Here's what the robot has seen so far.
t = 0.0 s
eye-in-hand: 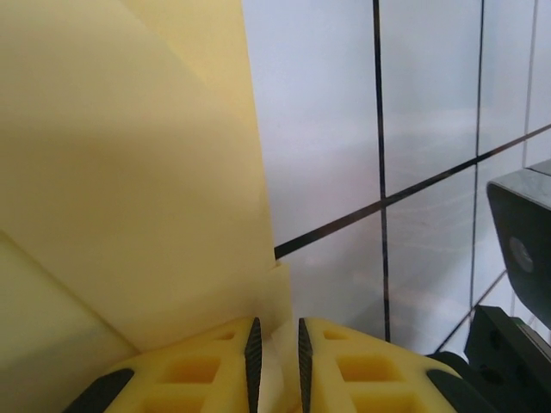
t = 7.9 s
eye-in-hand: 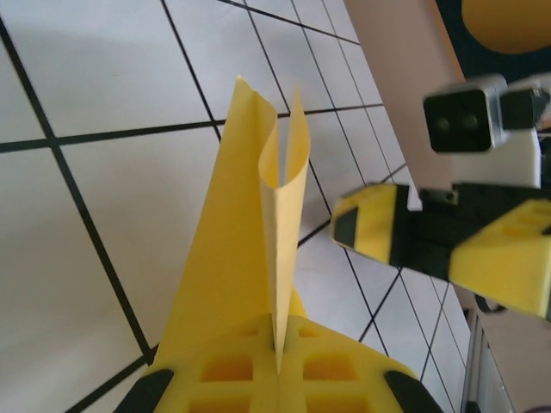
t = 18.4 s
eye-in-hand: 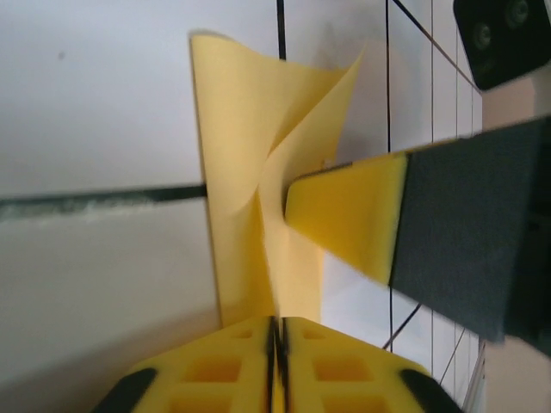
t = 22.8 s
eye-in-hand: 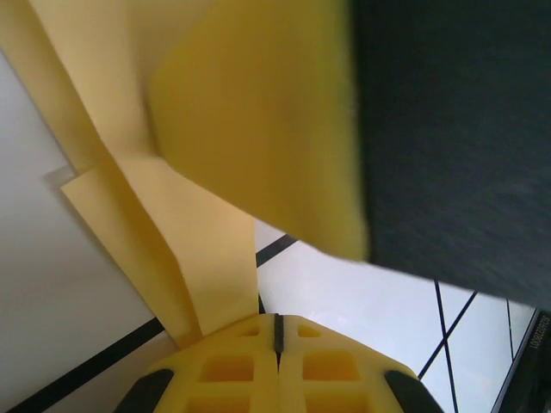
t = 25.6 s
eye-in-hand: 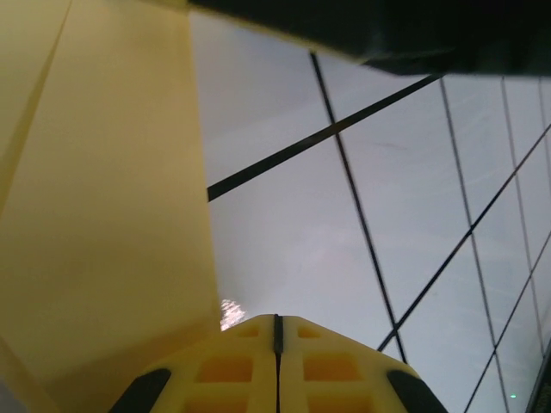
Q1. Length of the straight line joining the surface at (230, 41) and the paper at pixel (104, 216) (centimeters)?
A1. 6.4

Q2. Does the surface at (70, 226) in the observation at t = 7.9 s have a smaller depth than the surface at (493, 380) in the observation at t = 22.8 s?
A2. yep

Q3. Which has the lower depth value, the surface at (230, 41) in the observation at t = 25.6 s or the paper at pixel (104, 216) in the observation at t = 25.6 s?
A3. paper at pixel (104, 216) in the observation at t = 25.6 s

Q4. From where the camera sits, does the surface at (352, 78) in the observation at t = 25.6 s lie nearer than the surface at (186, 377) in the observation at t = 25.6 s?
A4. nope

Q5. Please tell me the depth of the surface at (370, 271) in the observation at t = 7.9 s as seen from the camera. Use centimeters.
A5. 33.5

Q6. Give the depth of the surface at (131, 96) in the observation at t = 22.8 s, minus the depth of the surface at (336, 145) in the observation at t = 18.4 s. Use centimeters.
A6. -7.8

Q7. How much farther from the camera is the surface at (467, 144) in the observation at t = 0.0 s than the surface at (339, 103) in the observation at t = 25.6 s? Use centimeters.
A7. 4.8

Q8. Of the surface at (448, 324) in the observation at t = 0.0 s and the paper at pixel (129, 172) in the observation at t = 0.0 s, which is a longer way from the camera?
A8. surface at (448, 324) in the observation at t = 0.0 s

